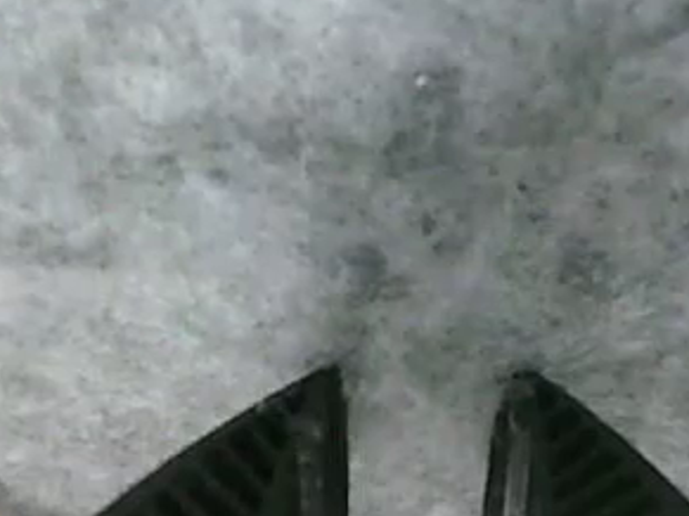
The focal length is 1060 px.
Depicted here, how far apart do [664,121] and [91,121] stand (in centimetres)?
5.5

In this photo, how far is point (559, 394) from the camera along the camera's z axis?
0.112 m

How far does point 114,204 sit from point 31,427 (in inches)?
1.24

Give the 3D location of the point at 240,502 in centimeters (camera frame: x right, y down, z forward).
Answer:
(-0.9, 2.2, 9.8)

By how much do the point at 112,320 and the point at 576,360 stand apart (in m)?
0.050

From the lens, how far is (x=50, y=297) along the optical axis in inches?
4.58

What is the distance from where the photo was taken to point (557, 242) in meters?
0.107

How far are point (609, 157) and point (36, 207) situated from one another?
58 mm

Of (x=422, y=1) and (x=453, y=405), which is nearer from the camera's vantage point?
(x=422, y=1)

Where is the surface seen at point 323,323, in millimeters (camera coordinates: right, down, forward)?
(-2, 7, 115)

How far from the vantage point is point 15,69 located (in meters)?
0.104

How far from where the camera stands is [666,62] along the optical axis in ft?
0.316

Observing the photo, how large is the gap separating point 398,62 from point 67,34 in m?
0.031

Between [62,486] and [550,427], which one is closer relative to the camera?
[550,427]

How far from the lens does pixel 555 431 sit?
108 mm

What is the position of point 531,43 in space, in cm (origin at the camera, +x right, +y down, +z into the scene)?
(1.7, -2.0, 9.7)

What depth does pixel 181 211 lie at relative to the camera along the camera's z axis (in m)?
0.110

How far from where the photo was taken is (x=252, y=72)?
0.102 meters

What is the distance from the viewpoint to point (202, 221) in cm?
11.0

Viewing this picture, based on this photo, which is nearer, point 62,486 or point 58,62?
point 58,62
